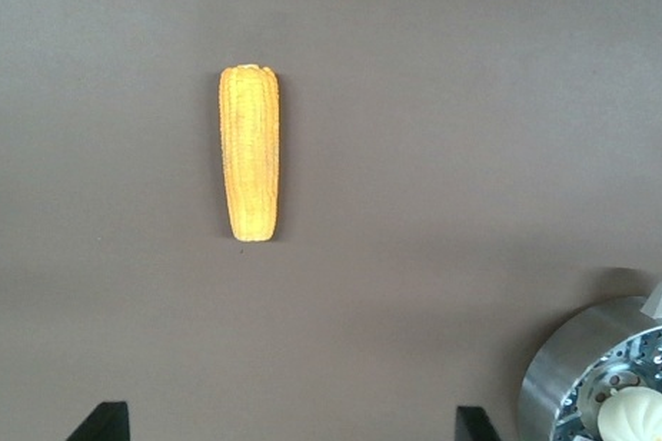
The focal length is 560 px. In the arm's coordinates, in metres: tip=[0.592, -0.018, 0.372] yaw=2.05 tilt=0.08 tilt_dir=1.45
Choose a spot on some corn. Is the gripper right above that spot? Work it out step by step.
Corn: pixel (249, 89)
Going straight down, the gripper lands at: (293, 218)
Error right in the image ≈ -0.035 m
Error up in the image ≈ 0.117 m
Image right, in the arm's axes = (cos(yaw), sin(yaw)) = (cos(2.05), sin(2.05)) = (-0.461, 0.887)
Image up, in the arm's axes = (-sin(yaw), cos(yaw)) = (-0.887, -0.461)
Move = error right × image right + error up × image up = -0.035 × (-0.461, 0.887) + 0.117 × (-0.887, -0.461) = (-0.088, -0.085) m
Goal = tip + move = (0.592, -0.018) + (-0.088, -0.085) = (0.504, -0.103) m
Distance to move = √((-0.088)² + (-0.085)²) = 0.122 m
Lined up (within 0.02 m)? 0.122 ≥ 0.02, so no
